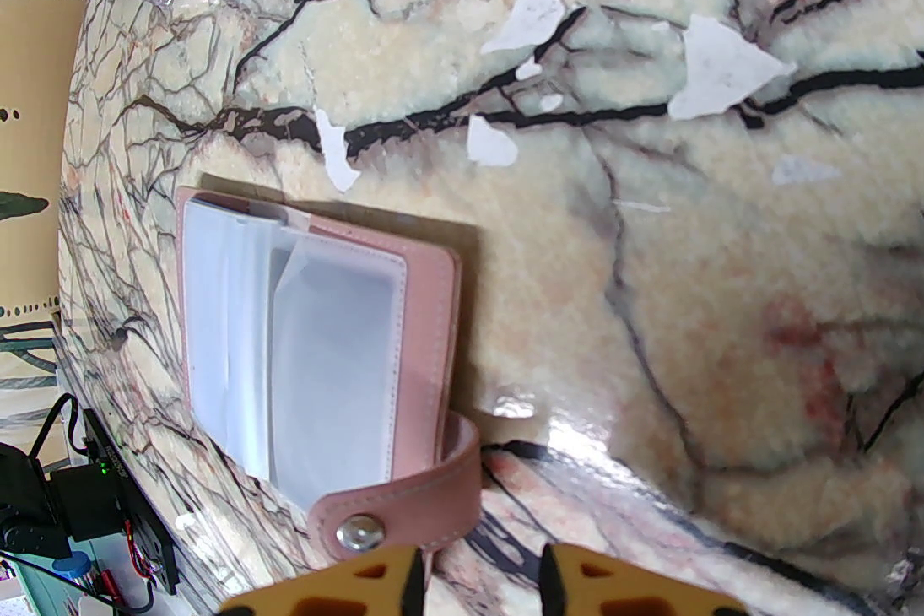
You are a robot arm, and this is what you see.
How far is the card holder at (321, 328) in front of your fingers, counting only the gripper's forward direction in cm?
6.7 centimetres

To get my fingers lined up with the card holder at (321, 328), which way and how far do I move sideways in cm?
left: 4.9 centimetres

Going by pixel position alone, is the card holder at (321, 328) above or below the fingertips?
above

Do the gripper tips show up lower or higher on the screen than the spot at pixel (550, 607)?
higher

